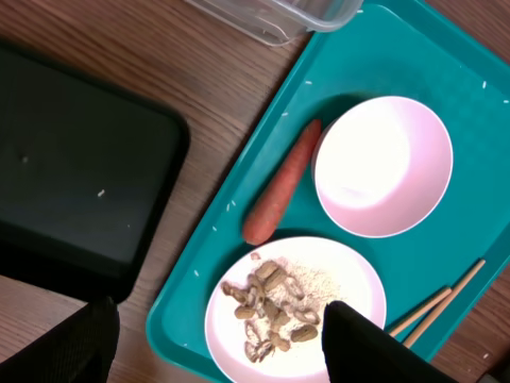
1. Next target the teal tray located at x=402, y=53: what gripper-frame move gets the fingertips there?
Shift 16.5 cm to the right, 4.8 cm up and 26.6 cm forward.
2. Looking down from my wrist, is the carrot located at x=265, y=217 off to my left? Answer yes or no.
no
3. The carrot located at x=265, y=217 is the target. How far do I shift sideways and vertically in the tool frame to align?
The sideways and vertical offset from the gripper's axis to the carrot located at x=265, y=217 is 3.9 cm to the right and 8.6 cm down.
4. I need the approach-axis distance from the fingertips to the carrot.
About 20.1 cm, forward only.
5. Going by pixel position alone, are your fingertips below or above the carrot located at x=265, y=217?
In the photo, the fingertips are below the carrot located at x=265, y=217.
